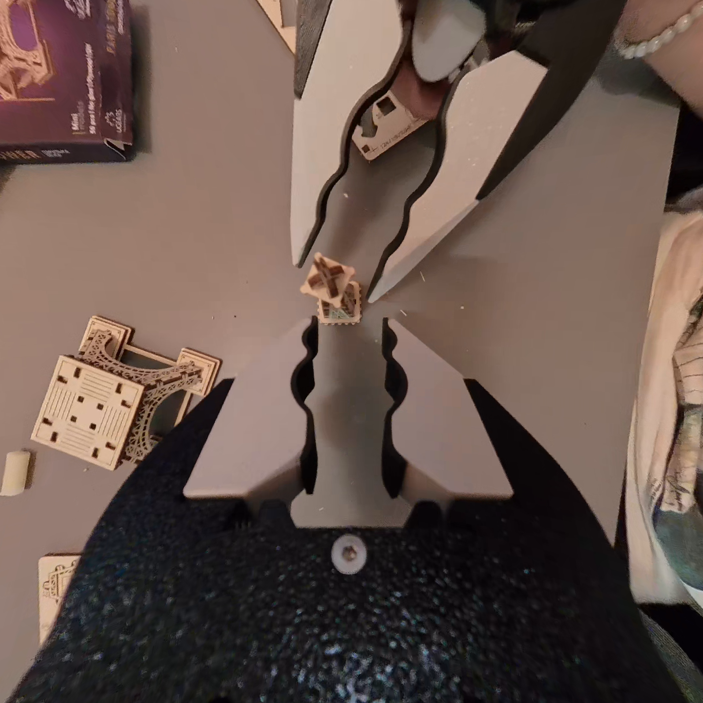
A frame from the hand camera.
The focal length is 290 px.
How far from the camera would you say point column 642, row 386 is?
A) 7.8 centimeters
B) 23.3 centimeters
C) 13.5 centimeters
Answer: B
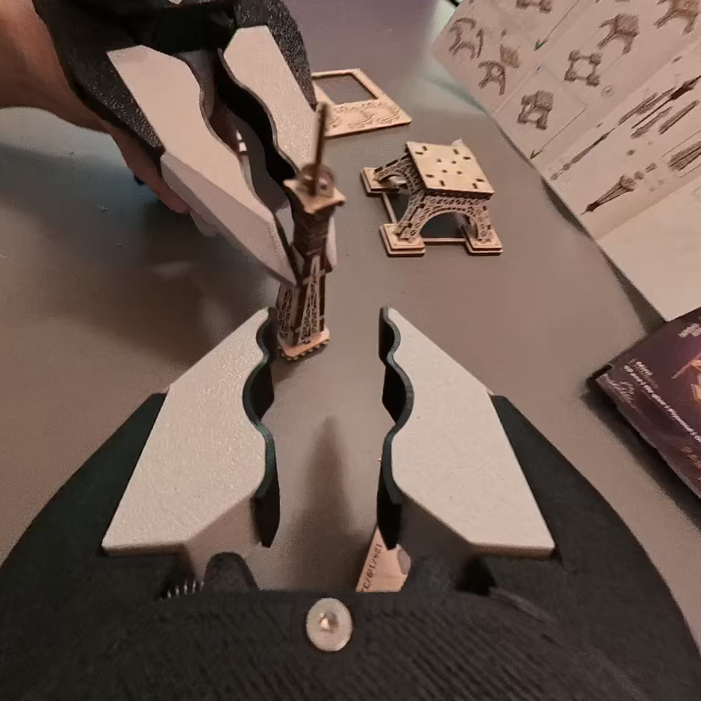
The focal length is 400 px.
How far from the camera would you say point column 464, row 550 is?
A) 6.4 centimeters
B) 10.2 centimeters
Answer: A
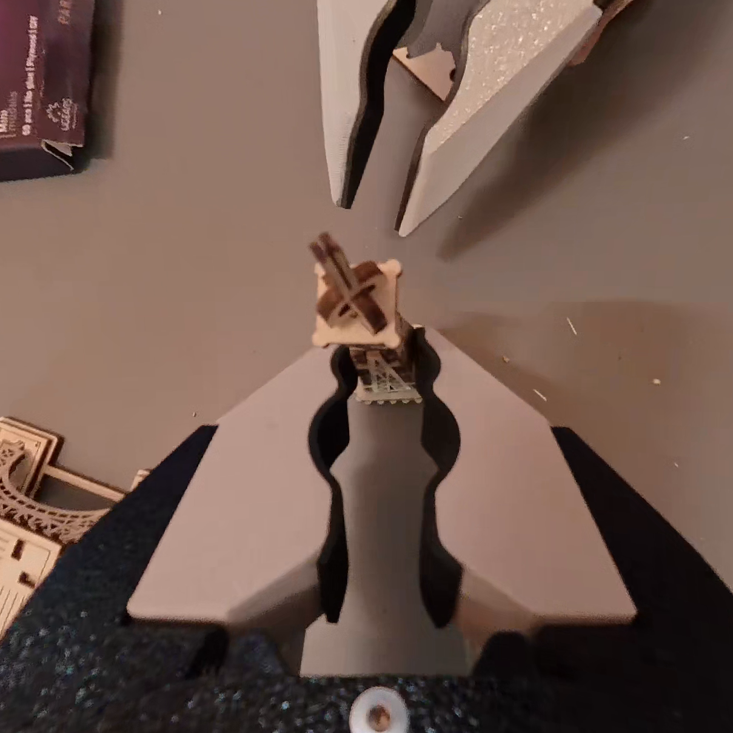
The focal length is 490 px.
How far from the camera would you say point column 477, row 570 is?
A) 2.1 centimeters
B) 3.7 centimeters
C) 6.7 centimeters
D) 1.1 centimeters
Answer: C
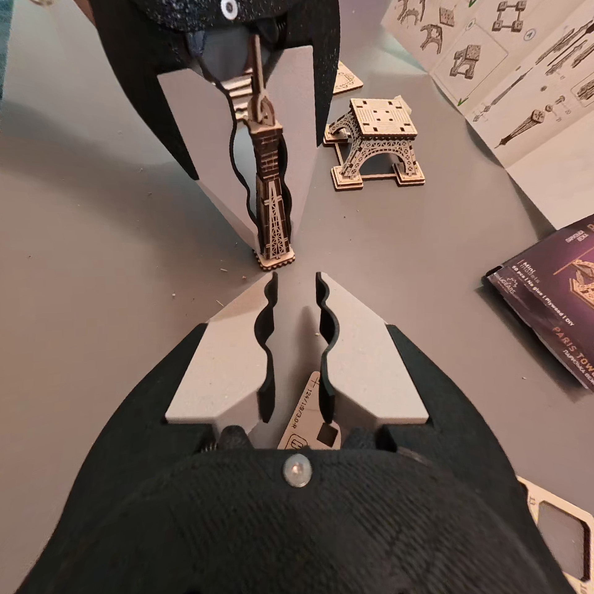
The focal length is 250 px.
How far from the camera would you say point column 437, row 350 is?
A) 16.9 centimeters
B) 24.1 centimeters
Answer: A
